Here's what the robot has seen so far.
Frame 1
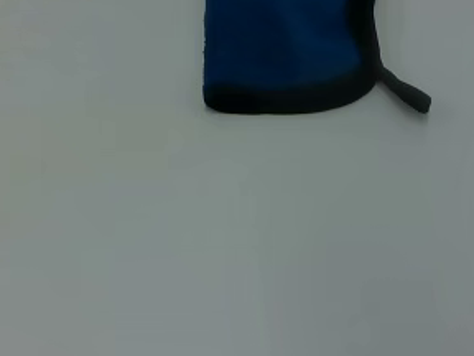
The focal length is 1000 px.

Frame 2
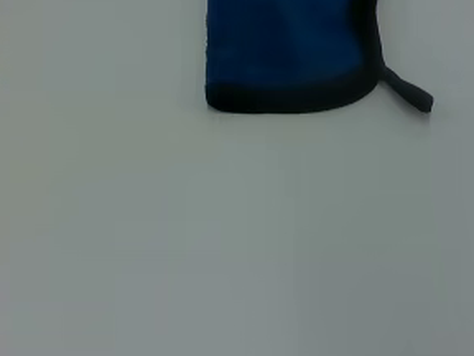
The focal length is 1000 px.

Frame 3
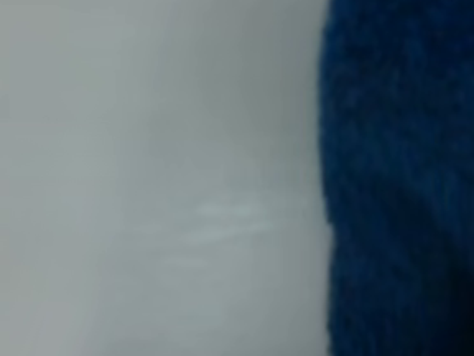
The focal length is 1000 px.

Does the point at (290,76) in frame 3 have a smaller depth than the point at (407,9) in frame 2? yes
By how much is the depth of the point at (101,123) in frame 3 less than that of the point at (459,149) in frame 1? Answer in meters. 0.435
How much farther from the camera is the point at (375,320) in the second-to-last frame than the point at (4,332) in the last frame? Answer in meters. 0.374
